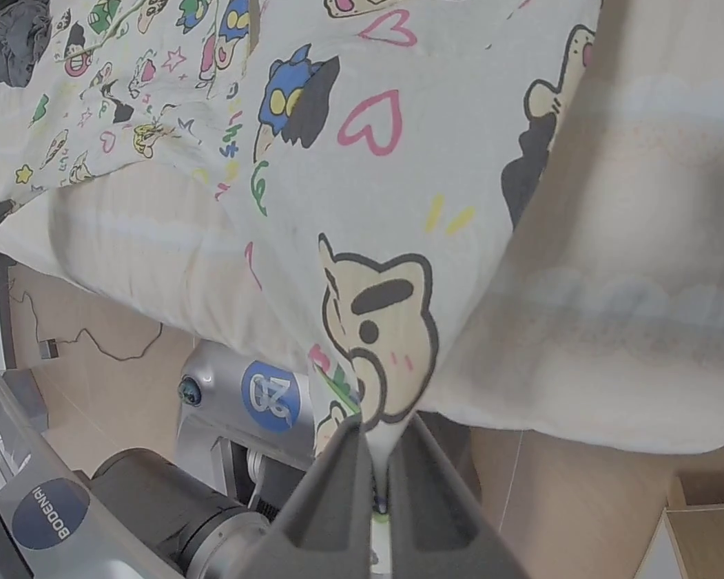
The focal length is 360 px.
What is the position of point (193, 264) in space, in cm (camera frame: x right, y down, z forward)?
(-11.6, -1.5, 23.3)

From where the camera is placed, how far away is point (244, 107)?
0.198m

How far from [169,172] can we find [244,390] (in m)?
0.330

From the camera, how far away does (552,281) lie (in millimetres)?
133

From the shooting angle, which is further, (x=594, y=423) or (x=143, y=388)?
(x=143, y=388)

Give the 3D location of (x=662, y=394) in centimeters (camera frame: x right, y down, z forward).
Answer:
(12.3, 4.8, 12.0)

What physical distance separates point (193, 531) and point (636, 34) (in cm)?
44.7

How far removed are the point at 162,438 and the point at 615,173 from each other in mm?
1338

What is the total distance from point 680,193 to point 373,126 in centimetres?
11.9

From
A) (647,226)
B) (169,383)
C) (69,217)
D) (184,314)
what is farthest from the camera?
(169,383)

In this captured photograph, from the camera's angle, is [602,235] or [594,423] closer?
[602,235]

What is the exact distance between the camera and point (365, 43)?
135mm

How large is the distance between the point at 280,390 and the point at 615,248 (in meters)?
0.413

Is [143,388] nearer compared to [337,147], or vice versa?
[337,147]

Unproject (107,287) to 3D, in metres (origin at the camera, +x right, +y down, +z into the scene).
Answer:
(-0.255, 0.006, 0.317)

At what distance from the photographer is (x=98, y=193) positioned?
0.953 feet

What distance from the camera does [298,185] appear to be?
0.145 meters

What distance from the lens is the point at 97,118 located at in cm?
27.4

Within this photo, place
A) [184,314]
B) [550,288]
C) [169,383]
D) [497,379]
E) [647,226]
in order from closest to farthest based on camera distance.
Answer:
[647,226] → [550,288] → [497,379] → [184,314] → [169,383]

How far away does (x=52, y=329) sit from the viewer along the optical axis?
1.457 metres

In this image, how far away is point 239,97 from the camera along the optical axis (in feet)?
0.672

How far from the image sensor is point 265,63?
0.184m

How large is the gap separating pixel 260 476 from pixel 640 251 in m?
0.593
